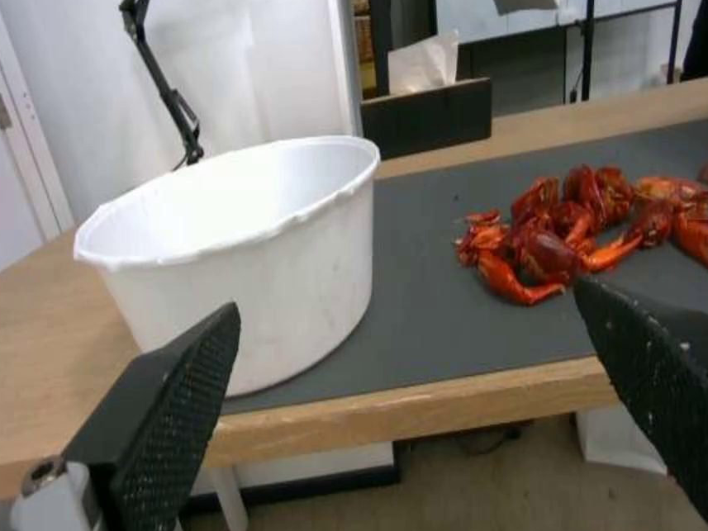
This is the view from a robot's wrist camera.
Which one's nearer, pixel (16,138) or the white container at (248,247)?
white container at (248,247)

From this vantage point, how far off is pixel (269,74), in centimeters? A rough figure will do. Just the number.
85

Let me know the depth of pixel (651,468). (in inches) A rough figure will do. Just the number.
40

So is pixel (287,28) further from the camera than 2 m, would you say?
No

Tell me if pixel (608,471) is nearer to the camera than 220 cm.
Yes

